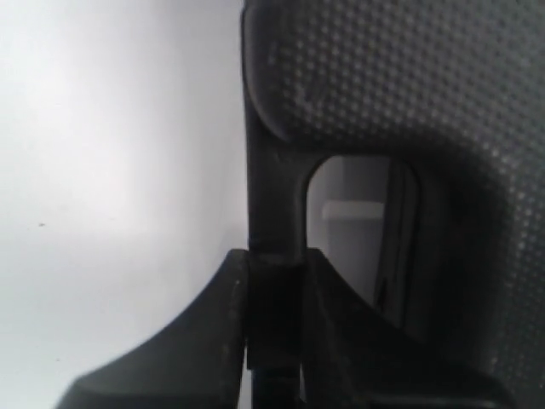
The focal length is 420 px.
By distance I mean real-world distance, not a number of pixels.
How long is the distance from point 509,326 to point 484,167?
3.8 cm

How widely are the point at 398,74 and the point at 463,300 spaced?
53mm

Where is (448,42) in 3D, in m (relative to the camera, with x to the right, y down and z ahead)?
(0.033, -0.026, 0.078)

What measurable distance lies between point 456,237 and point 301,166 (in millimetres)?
38

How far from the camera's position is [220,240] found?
0.152 m

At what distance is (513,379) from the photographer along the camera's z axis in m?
0.098

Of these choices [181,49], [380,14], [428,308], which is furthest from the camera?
[181,49]

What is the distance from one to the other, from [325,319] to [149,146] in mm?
89

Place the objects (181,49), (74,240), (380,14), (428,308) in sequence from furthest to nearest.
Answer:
(74,240) → (181,49) → (428,308) → (380,14)

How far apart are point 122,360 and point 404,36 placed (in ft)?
0.238

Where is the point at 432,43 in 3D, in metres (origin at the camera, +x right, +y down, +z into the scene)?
(0.030, -0.026, 0.078)

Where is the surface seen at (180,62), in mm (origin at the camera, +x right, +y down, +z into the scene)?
(-28, -38, 131)

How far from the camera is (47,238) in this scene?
0.504 feet

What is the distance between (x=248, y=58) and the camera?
0.082 m

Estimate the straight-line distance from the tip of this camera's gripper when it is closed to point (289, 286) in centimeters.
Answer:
1.2

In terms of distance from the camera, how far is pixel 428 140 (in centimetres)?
8.3

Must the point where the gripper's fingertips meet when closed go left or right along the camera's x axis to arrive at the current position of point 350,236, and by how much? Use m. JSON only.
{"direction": "right", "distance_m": 0.027}

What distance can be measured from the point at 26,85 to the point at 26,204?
42 mm

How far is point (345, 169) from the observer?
141mm

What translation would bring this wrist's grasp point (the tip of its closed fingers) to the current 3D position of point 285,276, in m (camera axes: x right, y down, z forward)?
(0.002, -0.008, -0.011)

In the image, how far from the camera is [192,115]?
0.448 feet

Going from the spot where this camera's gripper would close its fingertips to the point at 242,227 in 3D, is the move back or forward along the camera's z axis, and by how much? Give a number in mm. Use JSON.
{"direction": "forward", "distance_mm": 30}

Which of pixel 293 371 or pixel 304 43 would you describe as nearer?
pixel 304 43

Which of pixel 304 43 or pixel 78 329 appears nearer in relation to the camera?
pixel 304 43

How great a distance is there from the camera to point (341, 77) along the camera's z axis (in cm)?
7.9

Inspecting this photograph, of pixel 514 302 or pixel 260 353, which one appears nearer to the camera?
pixel 514 302

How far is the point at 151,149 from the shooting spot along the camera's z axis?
14.1 centimetres
